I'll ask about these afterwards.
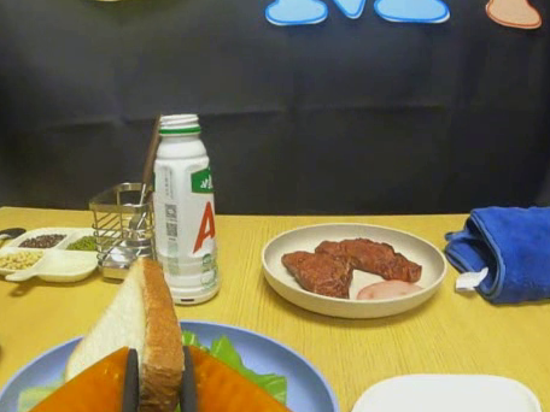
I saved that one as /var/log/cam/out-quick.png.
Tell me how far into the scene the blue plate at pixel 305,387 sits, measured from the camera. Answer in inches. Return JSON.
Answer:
{"answer_in": 9.2}
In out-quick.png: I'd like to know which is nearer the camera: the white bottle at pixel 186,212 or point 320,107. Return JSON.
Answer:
{"answer": "white bottle at pixel 186,212"}
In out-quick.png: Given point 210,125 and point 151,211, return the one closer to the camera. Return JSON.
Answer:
{"answer": "point 151,211"}
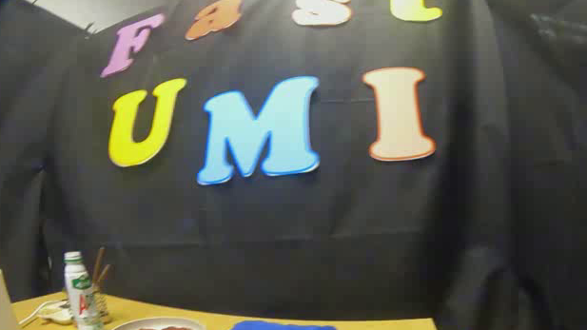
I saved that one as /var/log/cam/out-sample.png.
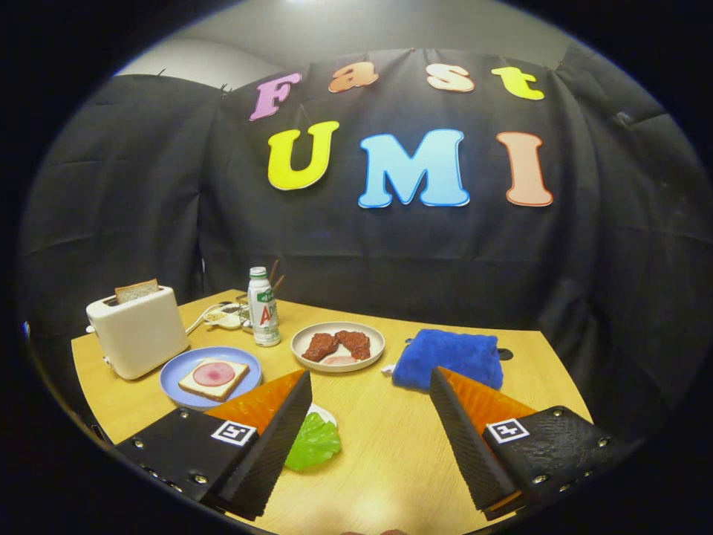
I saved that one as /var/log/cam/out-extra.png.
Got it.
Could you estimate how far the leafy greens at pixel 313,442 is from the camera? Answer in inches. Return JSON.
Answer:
{"answer_in": 8.5}
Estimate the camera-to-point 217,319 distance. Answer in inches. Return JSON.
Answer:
{"answer_in": 23.7}
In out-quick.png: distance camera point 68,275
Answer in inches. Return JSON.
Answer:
{"answer_in": 15.2}
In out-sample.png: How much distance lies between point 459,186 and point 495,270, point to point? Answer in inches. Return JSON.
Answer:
{"answer_in": 10.0}
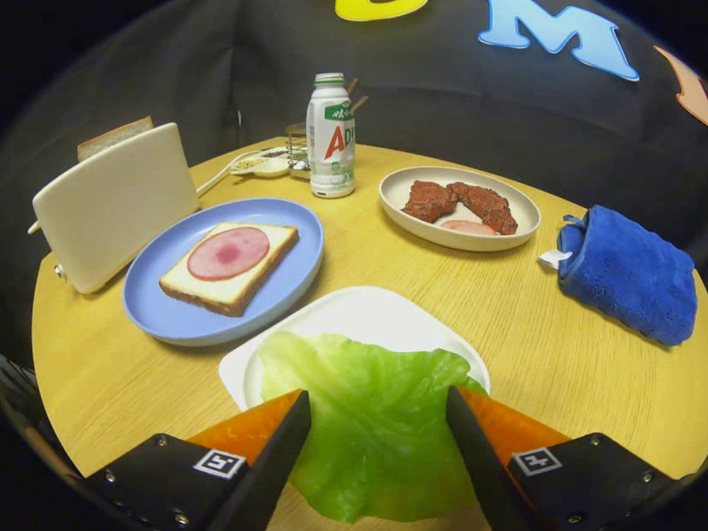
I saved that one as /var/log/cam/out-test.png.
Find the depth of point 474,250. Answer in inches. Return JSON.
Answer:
{"answer_in": 10.1}
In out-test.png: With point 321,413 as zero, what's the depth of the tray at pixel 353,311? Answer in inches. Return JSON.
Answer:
{"answer_in": 3.1}
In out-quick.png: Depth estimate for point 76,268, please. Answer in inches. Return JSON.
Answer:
{"answer_in": 15.9}
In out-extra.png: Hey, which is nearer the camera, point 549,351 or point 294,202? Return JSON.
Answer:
{"answer": "point 549,351"}
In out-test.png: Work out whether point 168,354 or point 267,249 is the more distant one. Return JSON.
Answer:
{"answer": "point 267,249"}
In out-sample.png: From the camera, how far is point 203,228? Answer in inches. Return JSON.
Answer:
{"answer_in": 30.6}
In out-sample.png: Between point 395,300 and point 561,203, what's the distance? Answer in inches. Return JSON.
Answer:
{"answer_in": 17.9}
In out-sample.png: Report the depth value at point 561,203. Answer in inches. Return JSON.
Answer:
{"answer_in": 15.6}
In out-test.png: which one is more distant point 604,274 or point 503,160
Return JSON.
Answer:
{"answer": "point 503,160"}
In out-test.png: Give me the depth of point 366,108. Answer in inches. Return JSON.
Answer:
{"answer_in": 22.9}
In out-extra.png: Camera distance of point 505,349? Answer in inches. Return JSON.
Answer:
{"answer_in": 17.0}
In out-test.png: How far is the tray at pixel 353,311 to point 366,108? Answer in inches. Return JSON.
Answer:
{"answer_in": 24.5}
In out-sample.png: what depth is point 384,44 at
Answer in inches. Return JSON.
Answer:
{"answer_in": 30.6}
